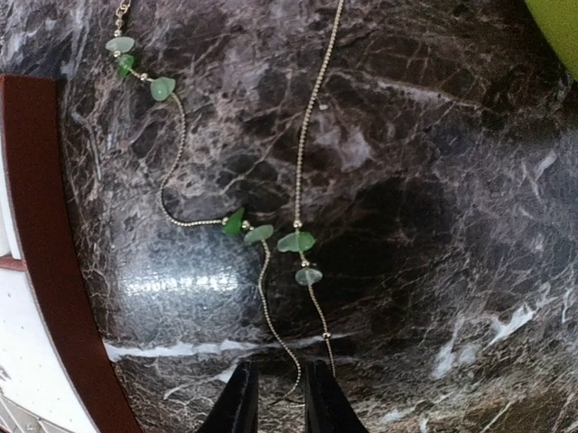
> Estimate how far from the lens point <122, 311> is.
The depth is 0.10 metres.
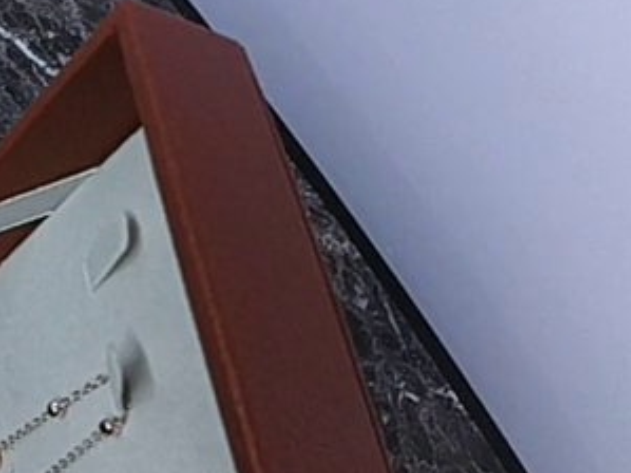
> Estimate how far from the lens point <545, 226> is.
The depth is 0.39 metres.
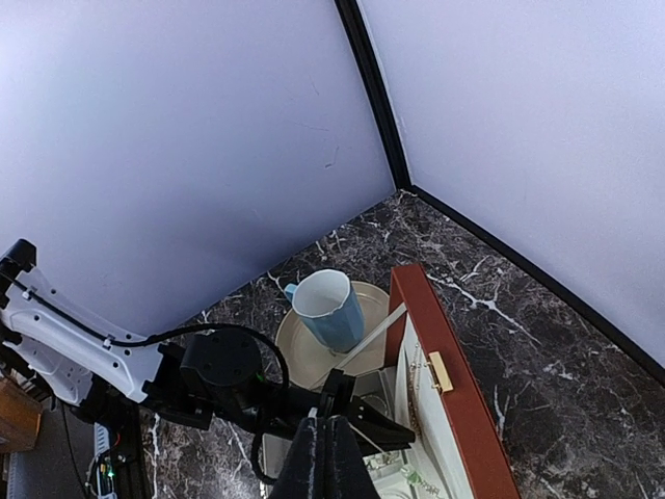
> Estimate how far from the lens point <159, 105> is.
The depth is 0.53 metres.
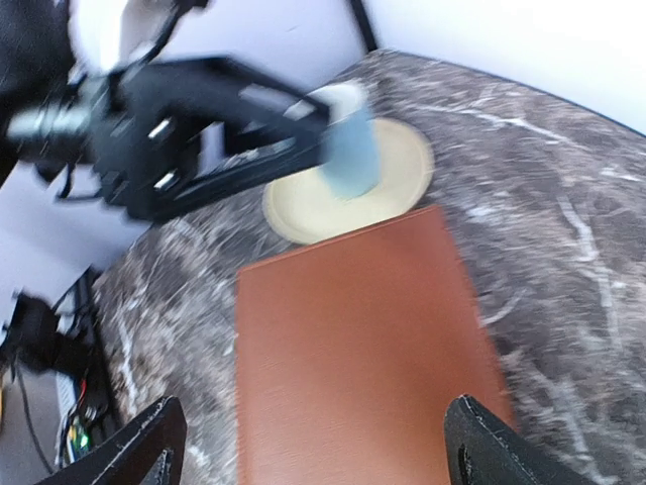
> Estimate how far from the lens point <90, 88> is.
The depth is 0.12 metres.
